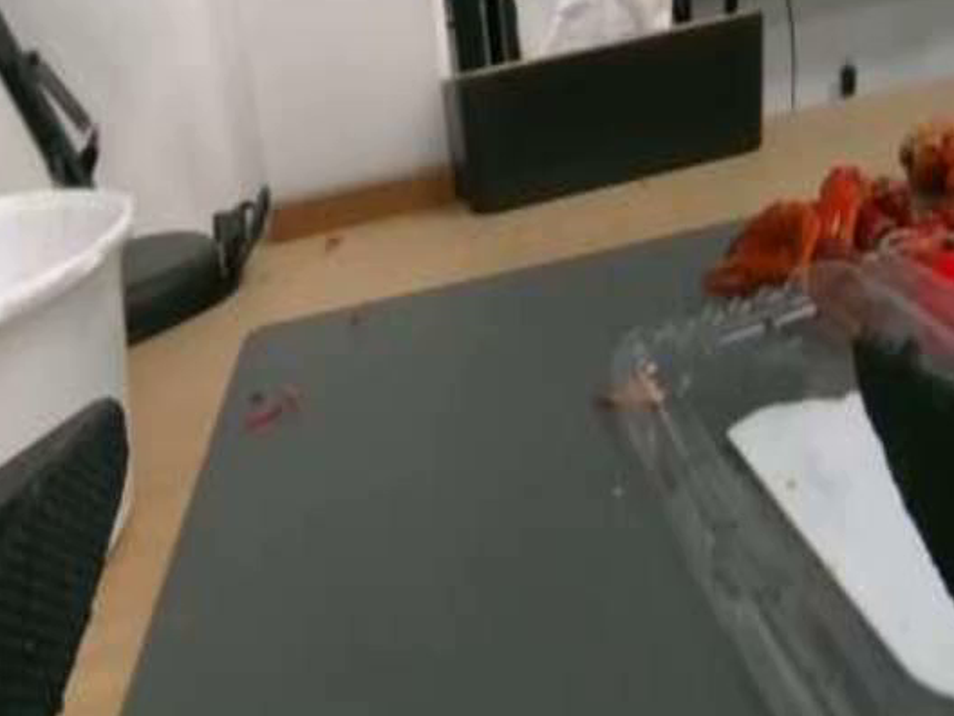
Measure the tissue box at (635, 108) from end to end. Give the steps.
Real span ≈ 23.8 cm
Edge pixels: (451, 148), (762, 81)
Span in the image = √((762 − 451)² + (148 − 81)²) = 318 px
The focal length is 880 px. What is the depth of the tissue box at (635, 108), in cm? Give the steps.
Depth = focal length × real span / span in the image = 880 × 23.8 / 318 = 65.9 cm
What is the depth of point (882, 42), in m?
2.824
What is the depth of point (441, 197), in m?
0.728
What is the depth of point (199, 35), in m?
0.730
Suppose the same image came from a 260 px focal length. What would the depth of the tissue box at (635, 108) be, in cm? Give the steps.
Depth = focal length × real span / span in the image = 260 × 23.8 / 318 = 19.5 cm
